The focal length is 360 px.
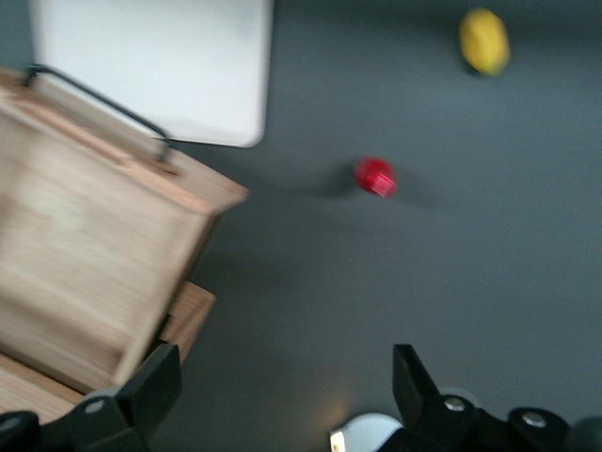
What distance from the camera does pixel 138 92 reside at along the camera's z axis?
61.6 centimetres

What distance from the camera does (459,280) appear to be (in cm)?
66.8

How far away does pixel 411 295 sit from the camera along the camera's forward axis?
26.79 inches

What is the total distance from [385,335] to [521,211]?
13.21 inches

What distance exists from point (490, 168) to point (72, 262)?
632 millimetres

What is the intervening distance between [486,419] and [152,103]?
0.662 meters

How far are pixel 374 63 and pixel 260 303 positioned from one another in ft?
1.553

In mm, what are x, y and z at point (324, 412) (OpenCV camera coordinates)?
(41, 390, 755)

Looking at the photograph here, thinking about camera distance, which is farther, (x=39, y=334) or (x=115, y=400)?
(x=39, y=334)

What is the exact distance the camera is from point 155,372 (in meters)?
0.120

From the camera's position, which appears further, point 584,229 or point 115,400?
point 584,229

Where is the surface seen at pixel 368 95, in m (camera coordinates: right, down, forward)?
(0.104, -0.216, 0.597)

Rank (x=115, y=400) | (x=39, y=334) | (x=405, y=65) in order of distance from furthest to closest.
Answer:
(x=405, y=65), (x=39, y=334), (x=115, y=400)

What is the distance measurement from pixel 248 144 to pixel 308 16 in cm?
22.5

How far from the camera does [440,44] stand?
57.3 cm

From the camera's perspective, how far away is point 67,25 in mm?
594

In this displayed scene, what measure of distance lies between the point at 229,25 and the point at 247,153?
20.5 cm

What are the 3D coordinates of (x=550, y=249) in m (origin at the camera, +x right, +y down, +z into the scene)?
(0.441, 0.040, 0.645)

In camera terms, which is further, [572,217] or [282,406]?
[282,406]

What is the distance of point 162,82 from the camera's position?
0.609m

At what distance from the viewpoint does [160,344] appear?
0.451 metres

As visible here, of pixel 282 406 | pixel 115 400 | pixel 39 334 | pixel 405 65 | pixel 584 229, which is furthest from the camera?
pixel 282 406

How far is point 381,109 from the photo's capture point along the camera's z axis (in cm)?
60.2
